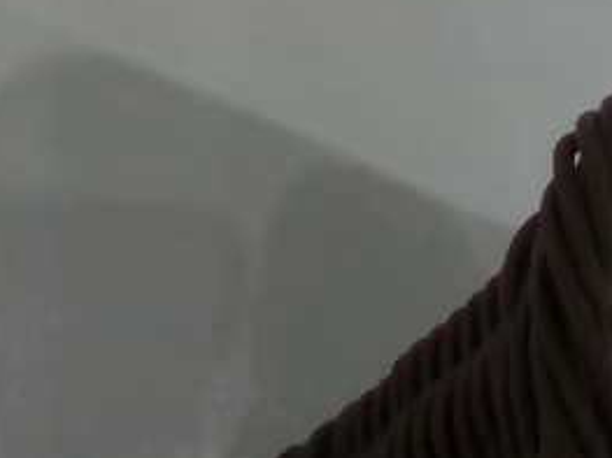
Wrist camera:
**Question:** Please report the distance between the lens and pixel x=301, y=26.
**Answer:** 338 millimetres.

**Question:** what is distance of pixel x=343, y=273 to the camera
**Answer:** 322 millimetres.

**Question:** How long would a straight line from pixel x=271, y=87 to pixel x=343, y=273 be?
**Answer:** 45 millimetres.

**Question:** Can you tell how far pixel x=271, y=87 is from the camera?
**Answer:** 322 millimetres.

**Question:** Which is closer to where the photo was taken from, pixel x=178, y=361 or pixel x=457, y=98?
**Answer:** Pixel x=178, y=361.

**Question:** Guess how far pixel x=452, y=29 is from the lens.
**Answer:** 390 millimetres.

